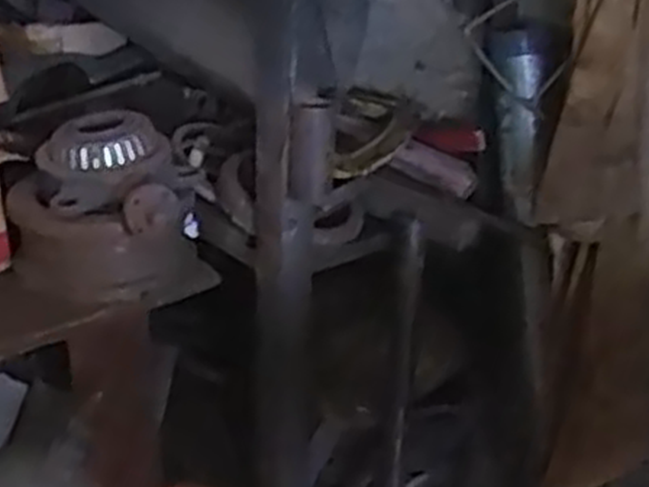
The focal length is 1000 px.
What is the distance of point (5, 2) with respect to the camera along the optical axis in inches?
73.59

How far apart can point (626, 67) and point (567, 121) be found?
8.3cm

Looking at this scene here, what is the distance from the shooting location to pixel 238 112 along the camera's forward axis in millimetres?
1604

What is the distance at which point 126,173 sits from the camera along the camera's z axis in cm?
114.9

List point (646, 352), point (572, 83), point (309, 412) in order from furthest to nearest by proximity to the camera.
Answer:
point (309, 412)
point (646, 352)
point (572, 83)

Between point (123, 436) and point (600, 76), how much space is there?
783 millimetres

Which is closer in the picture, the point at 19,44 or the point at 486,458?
the point at 486,458

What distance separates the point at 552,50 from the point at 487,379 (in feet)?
1.526

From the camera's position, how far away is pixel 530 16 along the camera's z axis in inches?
50.94

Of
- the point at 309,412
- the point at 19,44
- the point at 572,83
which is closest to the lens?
the point at 572,83

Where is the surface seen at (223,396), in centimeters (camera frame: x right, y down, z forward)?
(-15.5, 23.5, 153.6)

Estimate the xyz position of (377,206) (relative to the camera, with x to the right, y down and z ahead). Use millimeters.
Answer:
(71, -50, 1347)

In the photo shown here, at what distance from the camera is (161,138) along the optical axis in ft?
3.985

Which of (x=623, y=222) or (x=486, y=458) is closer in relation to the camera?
(x=623, y=222)

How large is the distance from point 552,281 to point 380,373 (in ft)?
0.961

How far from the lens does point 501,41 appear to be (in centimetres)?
122.8

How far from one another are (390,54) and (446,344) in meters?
0.469

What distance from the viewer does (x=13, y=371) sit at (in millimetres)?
1388

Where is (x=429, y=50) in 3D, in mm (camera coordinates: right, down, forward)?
(160, -294, 1519)

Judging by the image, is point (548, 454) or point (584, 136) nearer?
point (584, 136)

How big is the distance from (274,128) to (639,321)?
48.7 centimetres

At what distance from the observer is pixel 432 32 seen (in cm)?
149.3

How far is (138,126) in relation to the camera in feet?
3.907
